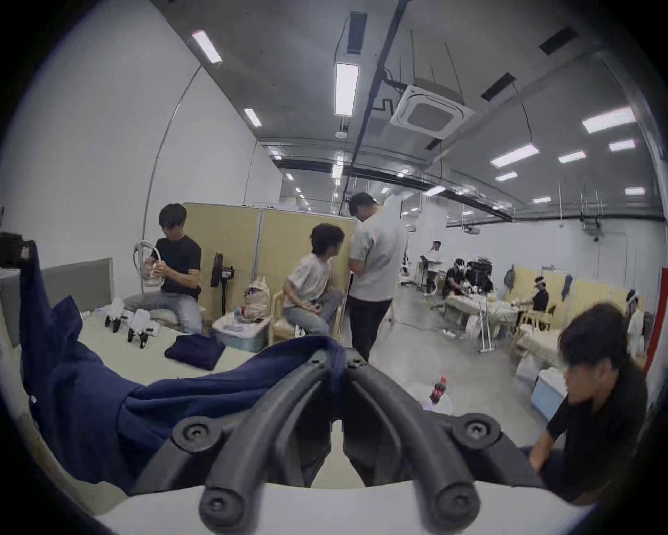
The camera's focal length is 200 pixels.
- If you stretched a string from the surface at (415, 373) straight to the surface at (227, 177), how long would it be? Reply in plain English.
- Straight line: 3.75 meters.
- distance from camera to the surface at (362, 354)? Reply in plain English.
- The camera is 1.50 meters from the surface at (362, 354).
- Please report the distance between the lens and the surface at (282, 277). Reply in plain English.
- Maybe 1.98 meters.
